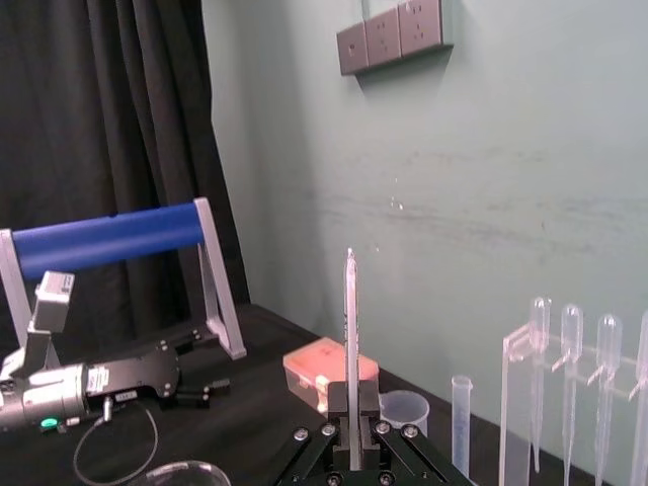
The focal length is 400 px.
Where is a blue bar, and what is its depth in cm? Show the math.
Pixel: (68, 247)
Endpoints: (104, 217), (112, 263)
Size in pixels = sqrt((112 - 104)**2 + (263 - 217)**2) = 47 px
Actual size ~ 7.2 cm
Depth = focal length * actual size / size in pixels = 400 * 7.2 / 47 = 61.3 cm
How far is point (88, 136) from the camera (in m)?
1.09
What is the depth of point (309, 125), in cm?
106.4
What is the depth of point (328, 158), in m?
1.03
